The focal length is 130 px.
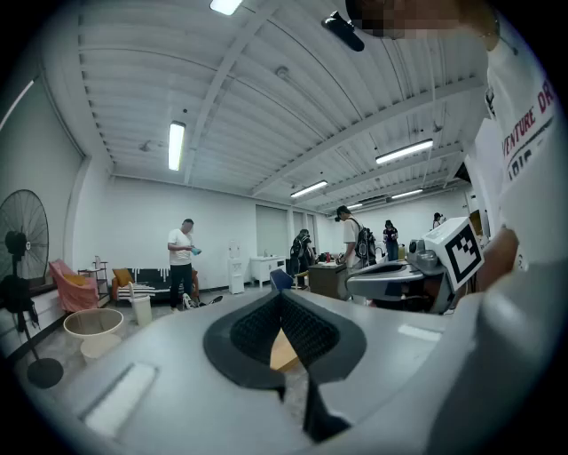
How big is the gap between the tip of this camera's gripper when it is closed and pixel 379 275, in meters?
0.155

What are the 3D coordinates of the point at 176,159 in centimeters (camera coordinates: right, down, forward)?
(-175.3, -109.0, 172.8)

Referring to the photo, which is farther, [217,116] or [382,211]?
[382,211]

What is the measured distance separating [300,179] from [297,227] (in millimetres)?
2377

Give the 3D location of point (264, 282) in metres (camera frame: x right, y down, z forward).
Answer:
(-0.585, 1.774, 3.989)

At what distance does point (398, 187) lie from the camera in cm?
398.4

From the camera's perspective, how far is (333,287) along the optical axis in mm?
1803

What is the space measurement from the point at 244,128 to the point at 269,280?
3.880 metres

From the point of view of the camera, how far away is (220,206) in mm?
3662

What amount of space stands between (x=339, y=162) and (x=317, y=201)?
9.183ft

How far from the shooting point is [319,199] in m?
5.477

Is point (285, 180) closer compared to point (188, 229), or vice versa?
point (188, 229)

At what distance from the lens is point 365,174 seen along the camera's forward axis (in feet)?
11.278

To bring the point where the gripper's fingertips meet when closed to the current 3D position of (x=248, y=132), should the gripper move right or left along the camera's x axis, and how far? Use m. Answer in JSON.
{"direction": "left", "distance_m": 0.566}

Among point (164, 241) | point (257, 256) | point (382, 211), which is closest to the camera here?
point (164, 241)

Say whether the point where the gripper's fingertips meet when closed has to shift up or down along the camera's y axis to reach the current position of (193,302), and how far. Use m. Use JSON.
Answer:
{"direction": "down", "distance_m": 1.160}

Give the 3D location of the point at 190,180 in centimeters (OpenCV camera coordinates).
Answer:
(-238.2, -115.8, 296.5)

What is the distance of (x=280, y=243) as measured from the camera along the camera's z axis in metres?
5.041

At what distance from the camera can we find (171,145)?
141.0 centimetres

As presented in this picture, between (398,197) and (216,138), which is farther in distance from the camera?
(398,197)

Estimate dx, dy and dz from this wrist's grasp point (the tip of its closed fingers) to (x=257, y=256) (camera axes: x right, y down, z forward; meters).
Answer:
(-0.826, 0.958, 4.181)

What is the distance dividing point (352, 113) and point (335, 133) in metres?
0.491

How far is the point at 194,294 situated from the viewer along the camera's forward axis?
226.3 cm

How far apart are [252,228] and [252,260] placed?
1028 millimetres

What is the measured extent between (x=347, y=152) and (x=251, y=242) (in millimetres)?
3600

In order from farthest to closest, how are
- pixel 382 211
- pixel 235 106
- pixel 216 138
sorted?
pixel 382 211
pixel 216 138
pixel 235 106

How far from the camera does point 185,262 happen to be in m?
1.969
